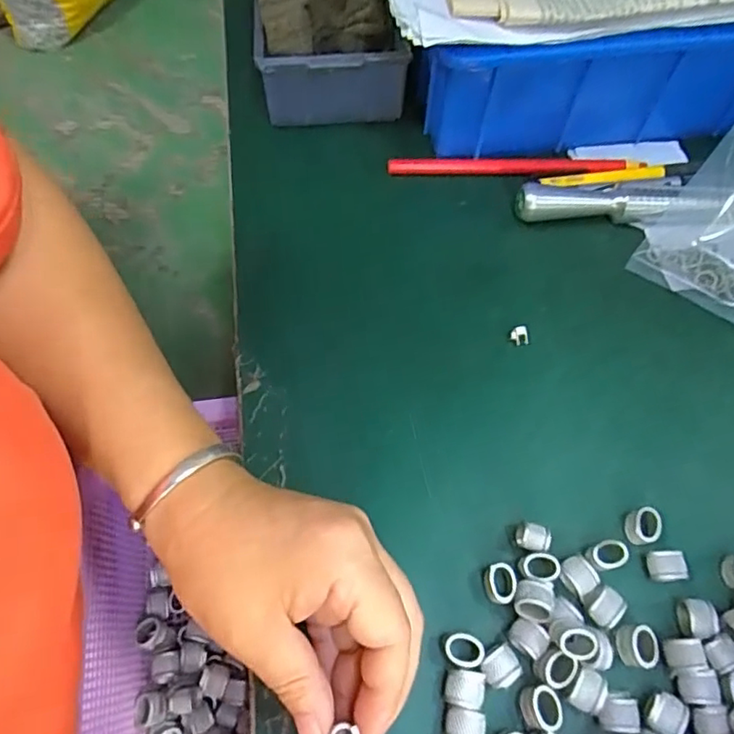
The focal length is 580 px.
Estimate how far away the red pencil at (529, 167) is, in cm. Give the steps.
Opposite edges: (386, 167), (639, 167)
True size across the view ≈ 16.3 cm
Apparent size = 639 - 386 = 253 px
Depth = focal length · true size / apparent size = 580 · 16.3 / 253 = 37.4 cm
